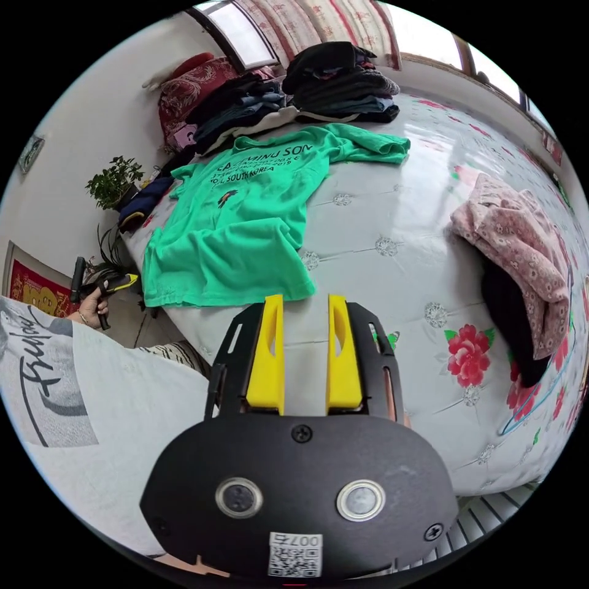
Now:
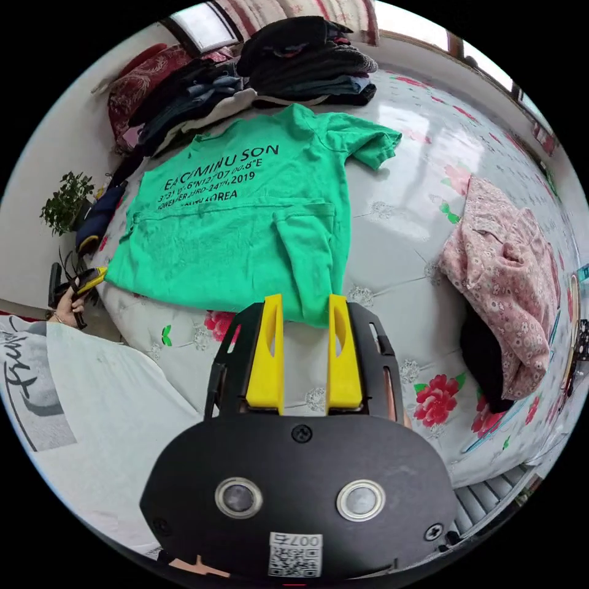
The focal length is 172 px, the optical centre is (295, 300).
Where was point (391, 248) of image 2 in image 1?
[409, 215]
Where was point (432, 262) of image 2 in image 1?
[446, 228]
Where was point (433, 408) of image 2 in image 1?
[467, 364]
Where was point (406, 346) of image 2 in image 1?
[431, 291]
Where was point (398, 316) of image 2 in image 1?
[420, 263]
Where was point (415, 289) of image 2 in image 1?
[433, 244]
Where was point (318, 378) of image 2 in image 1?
hidden
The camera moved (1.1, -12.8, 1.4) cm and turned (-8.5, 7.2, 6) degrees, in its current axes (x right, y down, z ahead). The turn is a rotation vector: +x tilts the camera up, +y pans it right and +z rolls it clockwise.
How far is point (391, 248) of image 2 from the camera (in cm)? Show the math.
In image 1: (409, 215)
Lens distortion: too large to triangulate
Depth by eye: about 22.5 cm
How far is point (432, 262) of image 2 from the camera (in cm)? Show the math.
In image 1: (446, 228)
Lens distortion: too large to triangulate
Depth by eye: about 21.1 cm
